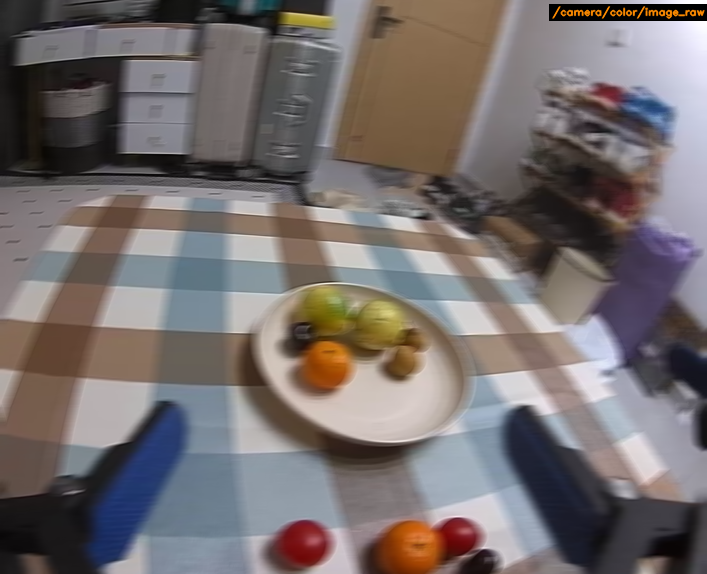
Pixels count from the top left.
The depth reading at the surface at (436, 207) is 221 centimetres.
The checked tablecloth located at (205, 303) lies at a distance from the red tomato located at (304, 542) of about 27 centimetres.
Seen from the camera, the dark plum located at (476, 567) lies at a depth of 20 centimetres.
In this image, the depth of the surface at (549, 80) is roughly 161 centimetres.
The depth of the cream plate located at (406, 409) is 33 centimetres.
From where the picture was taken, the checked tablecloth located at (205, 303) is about 39 centimetres away.
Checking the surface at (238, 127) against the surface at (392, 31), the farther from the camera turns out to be the surface at (392, 31).
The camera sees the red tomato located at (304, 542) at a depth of 19 centimetres.
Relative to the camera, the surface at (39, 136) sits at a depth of 156 centimetres.
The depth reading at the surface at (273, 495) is 24 centimetres.
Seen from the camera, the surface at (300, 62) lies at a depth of 165 centimetres.
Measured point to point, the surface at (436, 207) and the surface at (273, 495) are 213 centimetres apart.
